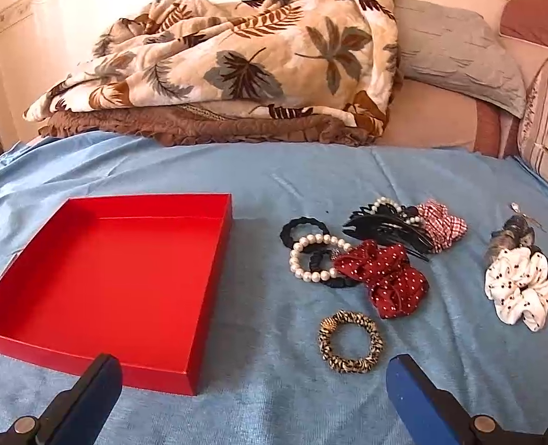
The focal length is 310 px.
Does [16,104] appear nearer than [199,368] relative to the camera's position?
No

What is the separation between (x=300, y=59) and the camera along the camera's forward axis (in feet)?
1.74

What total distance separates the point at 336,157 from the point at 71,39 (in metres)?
0.98

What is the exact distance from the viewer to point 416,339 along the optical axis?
0.24 metres

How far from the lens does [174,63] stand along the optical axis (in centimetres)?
56.6

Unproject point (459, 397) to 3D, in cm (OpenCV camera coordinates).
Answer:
(15.0, 13.1, 18.5)

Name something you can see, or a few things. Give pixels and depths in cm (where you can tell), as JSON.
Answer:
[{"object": "black comb clip", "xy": [390, 230], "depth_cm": 33.7}, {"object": "checked scrunchie", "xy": [441, 225], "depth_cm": 34.7}, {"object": "pearl bracelet", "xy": [311, 261]}, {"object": "empty red tray", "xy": [54, 312], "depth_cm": 24.5}, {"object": "leaf-print blanket", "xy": [237, 57], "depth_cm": 53.0}, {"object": "leopard scrunchie", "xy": [352, 342], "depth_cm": 23.9}]

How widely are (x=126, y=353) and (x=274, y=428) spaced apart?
0.13 metres

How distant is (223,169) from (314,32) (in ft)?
1.06

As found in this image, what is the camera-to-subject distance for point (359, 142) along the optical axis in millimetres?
620

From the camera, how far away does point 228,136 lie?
2.010 feet

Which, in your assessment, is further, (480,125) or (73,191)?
(480,125)

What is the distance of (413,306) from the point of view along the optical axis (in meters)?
0.25

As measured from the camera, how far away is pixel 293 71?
1.763 ft

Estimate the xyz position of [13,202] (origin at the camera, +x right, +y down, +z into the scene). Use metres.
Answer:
(-0.462, -0.055, 0.417)

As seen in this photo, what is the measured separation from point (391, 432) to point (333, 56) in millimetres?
590

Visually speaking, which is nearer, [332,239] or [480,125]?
[332,239]

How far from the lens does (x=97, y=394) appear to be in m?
0.08
